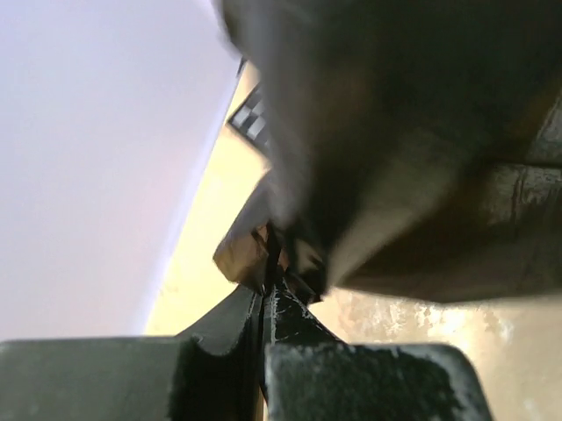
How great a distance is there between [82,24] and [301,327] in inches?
28.06

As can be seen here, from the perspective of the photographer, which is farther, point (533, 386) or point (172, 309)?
point (172, 309)

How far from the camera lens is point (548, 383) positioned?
296mm

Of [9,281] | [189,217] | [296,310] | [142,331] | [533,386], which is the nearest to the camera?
[296,310]

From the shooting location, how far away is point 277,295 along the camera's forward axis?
104mm

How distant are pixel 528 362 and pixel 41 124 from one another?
709 millimetres

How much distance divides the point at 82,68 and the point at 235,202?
35.0 centimetres

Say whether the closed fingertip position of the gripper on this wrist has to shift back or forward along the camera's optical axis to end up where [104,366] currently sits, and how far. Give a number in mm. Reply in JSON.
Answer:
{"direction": "back", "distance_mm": 116}

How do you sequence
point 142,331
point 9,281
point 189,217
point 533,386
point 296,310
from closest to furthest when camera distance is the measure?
point 296,310 → point 533,386 → point 9,281 → point 142,331 → point 189,217

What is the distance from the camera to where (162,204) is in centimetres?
70.5

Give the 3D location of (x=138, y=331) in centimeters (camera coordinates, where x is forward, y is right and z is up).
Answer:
(64.3, -28.1, -22.5)

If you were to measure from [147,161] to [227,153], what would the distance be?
16.2 centimetres

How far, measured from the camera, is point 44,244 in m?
0.540

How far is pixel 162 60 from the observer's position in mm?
706

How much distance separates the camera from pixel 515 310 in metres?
0.331

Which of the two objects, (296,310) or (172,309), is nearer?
(296,310)

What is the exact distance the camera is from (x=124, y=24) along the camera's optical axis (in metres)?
0.644

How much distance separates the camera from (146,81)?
0.679 metres

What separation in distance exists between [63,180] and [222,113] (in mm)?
375

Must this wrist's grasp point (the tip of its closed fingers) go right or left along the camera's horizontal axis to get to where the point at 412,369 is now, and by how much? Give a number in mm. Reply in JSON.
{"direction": "right", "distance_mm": 20}

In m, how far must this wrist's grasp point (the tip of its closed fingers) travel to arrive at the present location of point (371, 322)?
0.299

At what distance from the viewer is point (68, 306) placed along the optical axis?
22.29 inches

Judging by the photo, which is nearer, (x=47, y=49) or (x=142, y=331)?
(x=47, y=49)

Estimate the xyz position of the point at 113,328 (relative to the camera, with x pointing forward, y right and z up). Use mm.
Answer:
(622, -317, -211)

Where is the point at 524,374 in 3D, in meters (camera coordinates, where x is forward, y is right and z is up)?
(0.307, 0.216, -0.147)

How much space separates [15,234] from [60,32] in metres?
0.338

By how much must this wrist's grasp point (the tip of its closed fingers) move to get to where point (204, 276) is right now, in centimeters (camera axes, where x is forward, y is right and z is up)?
(45.5, -13.7, -8.8)
